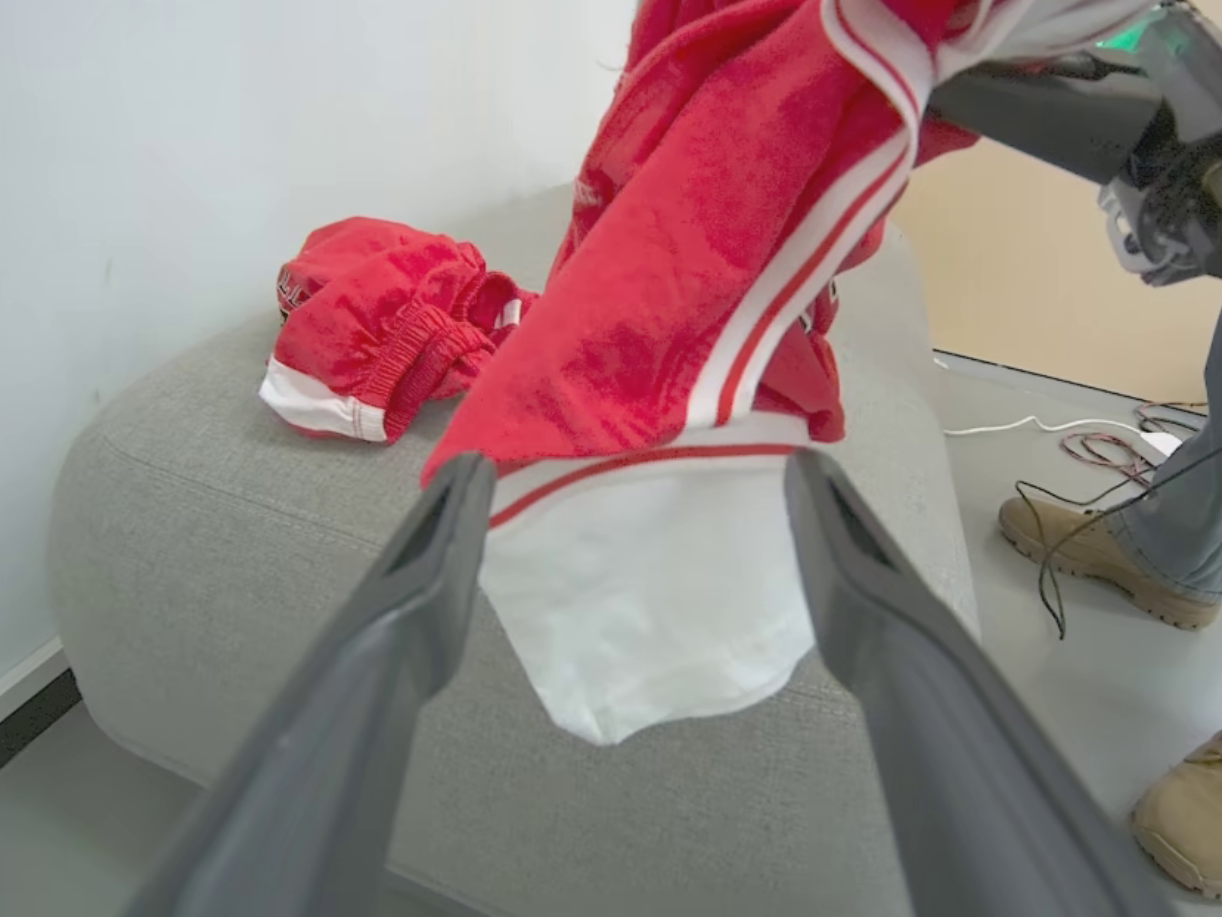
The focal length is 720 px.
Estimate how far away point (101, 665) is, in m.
0.439
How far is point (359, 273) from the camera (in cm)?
40.3
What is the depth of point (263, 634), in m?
0.381
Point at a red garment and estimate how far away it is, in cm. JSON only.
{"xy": [399, 309], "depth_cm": 40.5}
